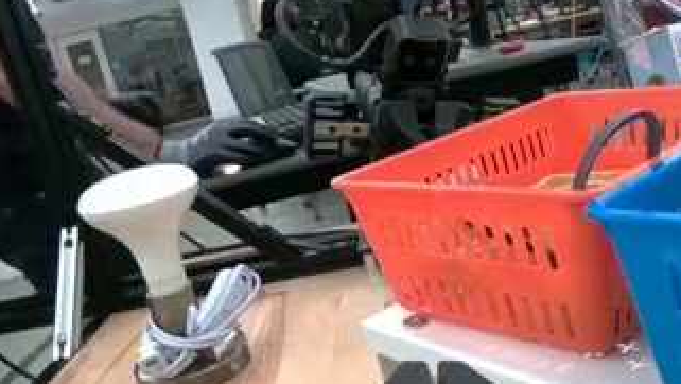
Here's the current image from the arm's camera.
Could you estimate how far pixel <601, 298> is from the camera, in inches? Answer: 8.0 inches.
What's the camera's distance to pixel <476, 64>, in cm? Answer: 119.5 centimeters.
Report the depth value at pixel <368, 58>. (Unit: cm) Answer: 62.0 centimeters.
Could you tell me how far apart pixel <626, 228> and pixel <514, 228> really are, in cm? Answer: 4.6 centimeters.
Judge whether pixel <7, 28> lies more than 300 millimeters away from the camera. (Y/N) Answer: Y.
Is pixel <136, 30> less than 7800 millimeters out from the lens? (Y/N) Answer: Y.
